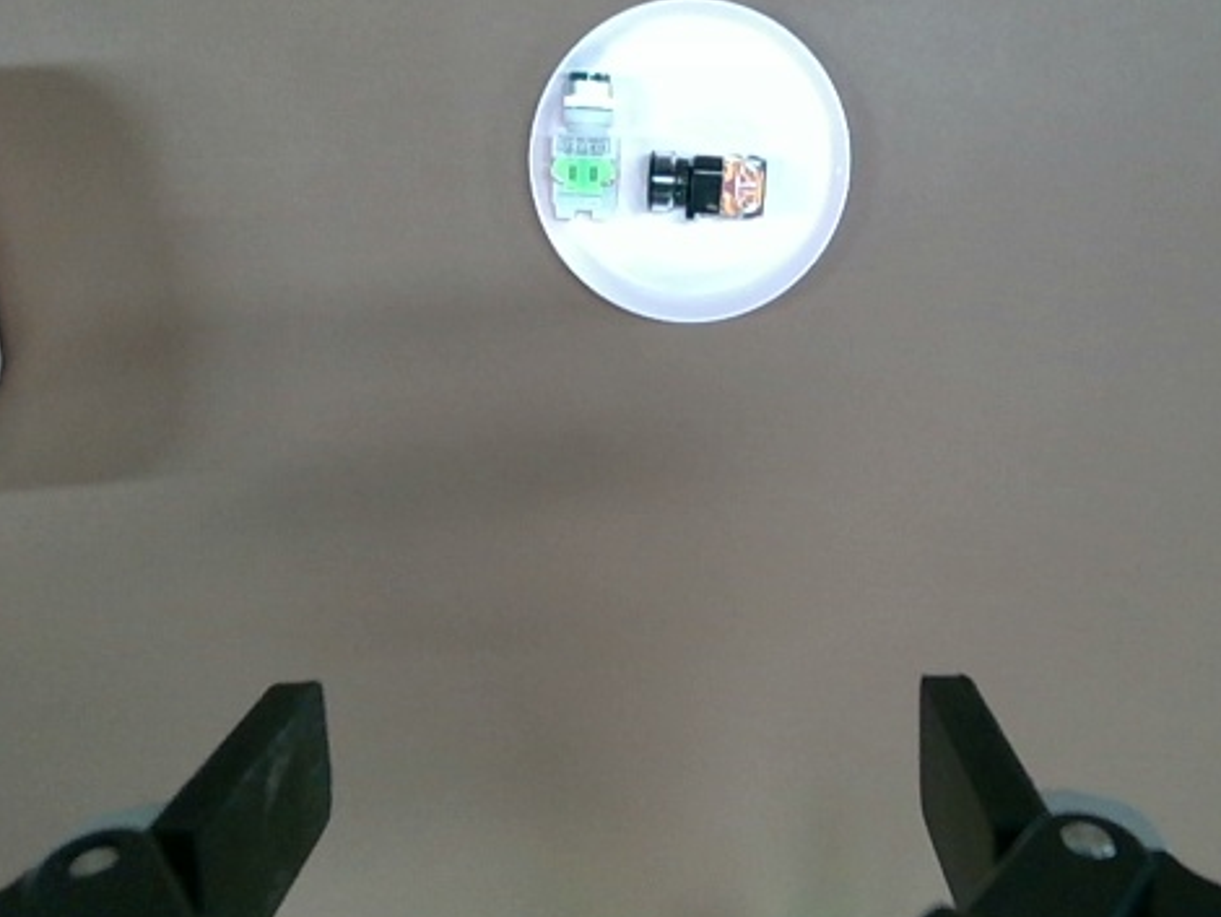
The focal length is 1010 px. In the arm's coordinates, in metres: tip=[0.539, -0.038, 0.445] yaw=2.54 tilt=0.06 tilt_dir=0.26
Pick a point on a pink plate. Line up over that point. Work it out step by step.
Pink plate: at (749, 261)
Where the gripper would land: (694, 309)
Gap right in the image ≈ 0.033 m
Gap up in the image ≈ 0.028 m
Image right, in the arm's axes = (cos(yaw), sin(yaw)) = (cos(2.54), sin(2.54)) = (-0.824, 0.566)
Image up, in the arm's axes = (-sin(yaw), cos(yaw)) = (-0.566, -0.824)
Move = gap right · image right + gap up · image up = 0.033 · (-0.824, 0.566) + 0.028 · (-0.566, -0.824) = (-0.043, -0.004) m
New position = tip + move = (0.539, -0.038) + (-0.043, -0.004) = (0.496, -0.042) m
Length of the move = √((-0.043)² + (-0.004)²) = 0.043 m
Already lined up (within 0.02 m)? 0.043 ≥ 0.02, so no
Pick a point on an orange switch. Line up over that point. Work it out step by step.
Orange switch: at (715, 185)
Where the gripper would land: (694, 309)
Gap right in the image ≈ 0.013 m
Gap up in the image ≈ 0.073 m
Image right, in the arm's axes = (cos(yaw), sin(yaw)) = (cos(2.54), sin(2.54)) = (-0.824, 0.566)
Image up, in the arm's axes = (-sin(yaw), cos(yaw)) = (-0.566, -0.824)
Move = gap right · image right + gap up · image up = 0.013 · (-0.824, 0.566) + 0.073 · (-0.566, -0.824) = (-0.052, -0.053) m
New position = tip + move = (0.539, -0.038) + (-0.052, -0.053) = (0.487, -0.091) m
Length of the move = √((-0.052)² + (-0.053)²) = 0.074 m
Already lined up (within 0.02 m)? 0.074 ≥ 0.02, so no
